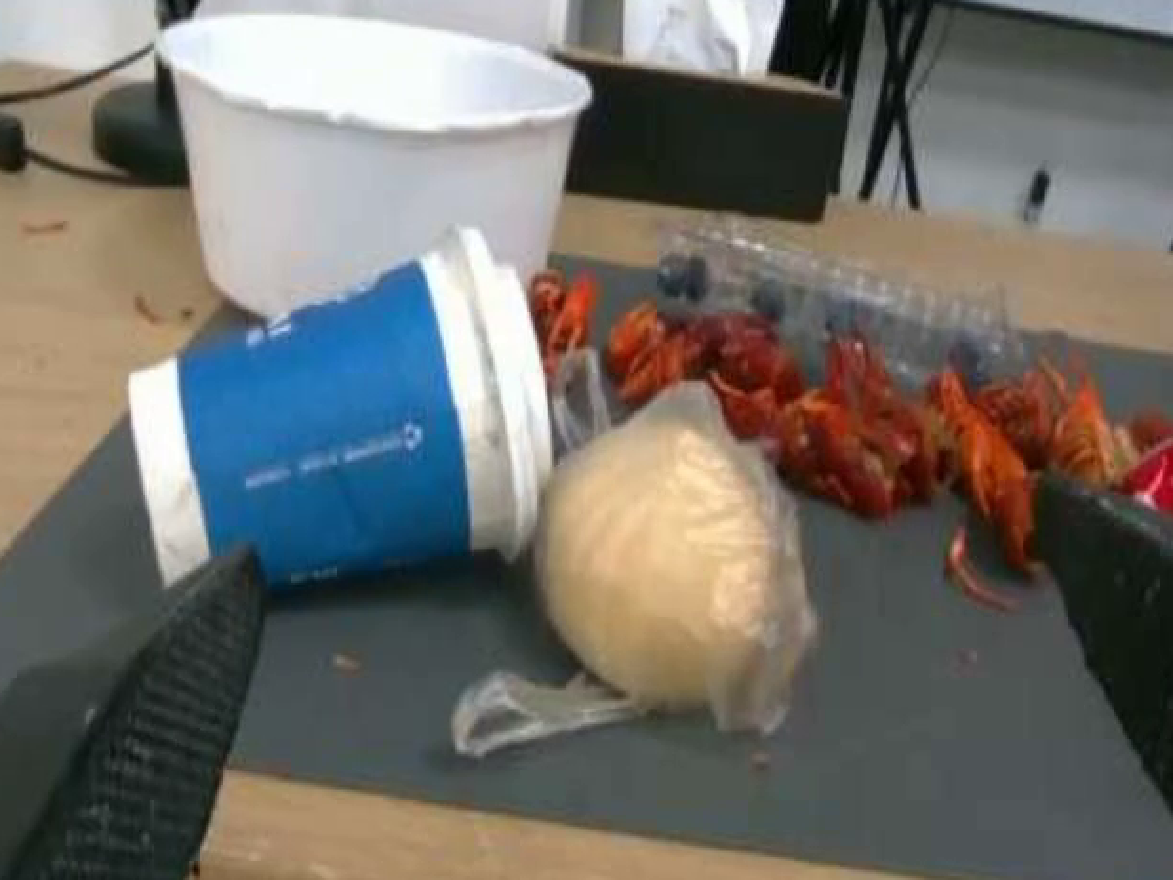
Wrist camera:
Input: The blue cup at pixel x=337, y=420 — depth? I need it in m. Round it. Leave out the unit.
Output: 0.29
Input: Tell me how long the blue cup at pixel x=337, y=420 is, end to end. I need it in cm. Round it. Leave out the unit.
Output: 13
